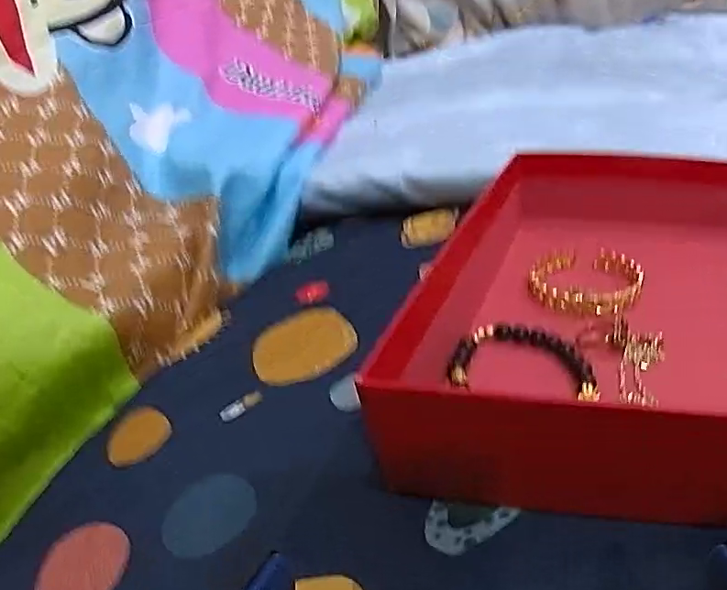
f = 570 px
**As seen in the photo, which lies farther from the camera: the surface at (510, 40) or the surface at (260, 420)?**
The surface at (510, 40)

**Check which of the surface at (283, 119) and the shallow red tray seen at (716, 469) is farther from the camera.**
The surface at (283, 119)

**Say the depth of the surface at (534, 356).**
0.232 metres

